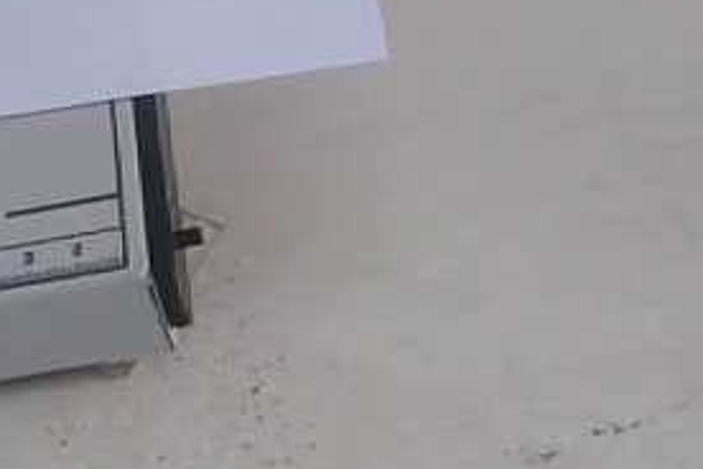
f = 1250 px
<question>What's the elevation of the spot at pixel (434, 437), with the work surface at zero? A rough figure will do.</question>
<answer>0 cm.</answer>
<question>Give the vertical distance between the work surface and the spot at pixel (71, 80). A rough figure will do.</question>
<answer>3 cm.</answer>
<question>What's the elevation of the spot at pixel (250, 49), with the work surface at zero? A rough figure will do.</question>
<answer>3 cm.</answer>
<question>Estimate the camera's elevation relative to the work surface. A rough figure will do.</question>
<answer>23 cm.</answer>
